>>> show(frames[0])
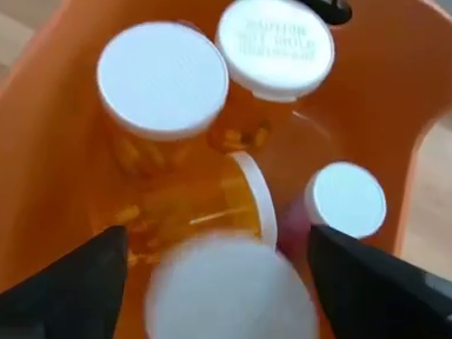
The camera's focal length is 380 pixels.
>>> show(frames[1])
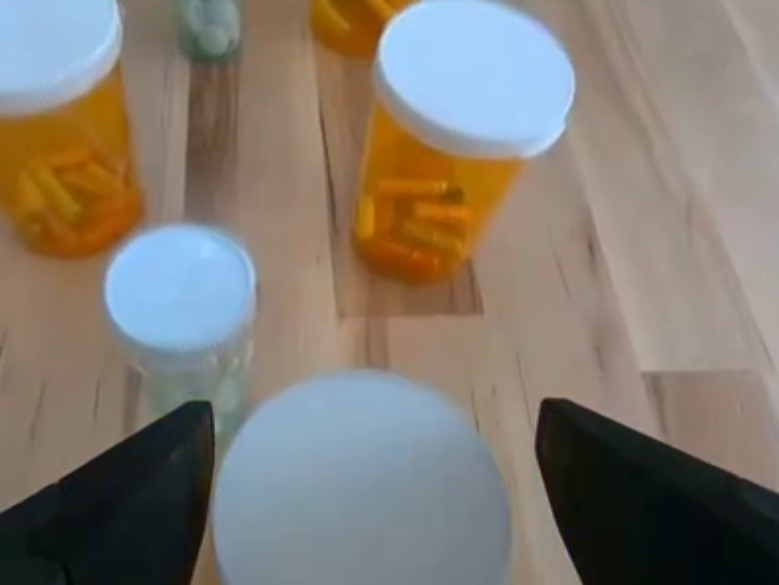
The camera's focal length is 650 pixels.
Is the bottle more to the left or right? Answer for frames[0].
right
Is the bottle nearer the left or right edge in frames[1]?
left
